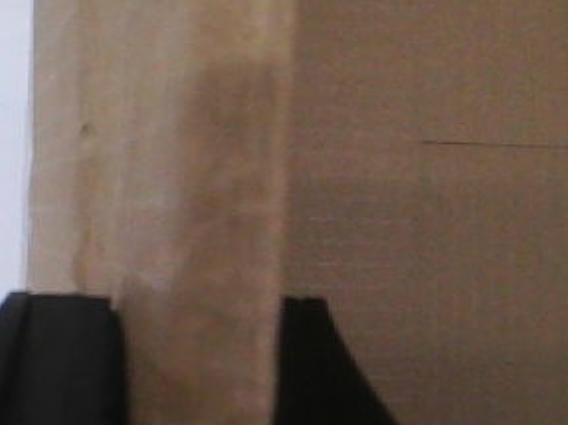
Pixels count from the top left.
How far is pixel (266, 358) from me, looking through this camera (cm)? Answer: I'd estimate 7.7 cm.
How far does pixel (157, 214) sit from pixel (56, 317) (cm)? Answer: Just about 2.0 cm.
Answer this for the image: pixel (369, 44) closer to the camera than pixel (345, 364)? True or false? Answer: false
I'm checking: the box at pixel (169, 8) further than 22 cm from the camera? True or false? Answer: false
Give me the depth of pixel (56, 317). In cm, please. Answer: It's about 10.6 cm away.
